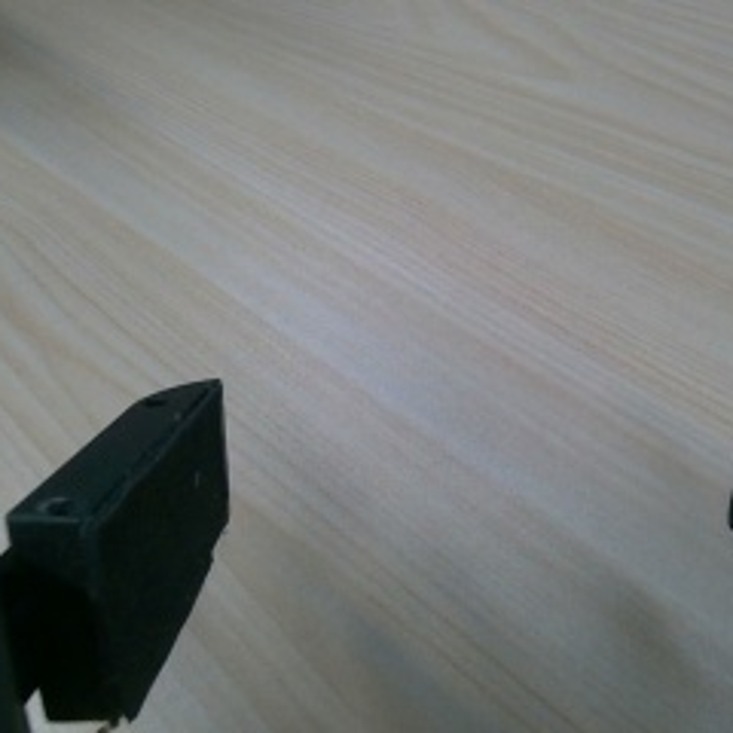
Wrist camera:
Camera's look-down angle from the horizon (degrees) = 55
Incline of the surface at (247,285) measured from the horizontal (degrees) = 0
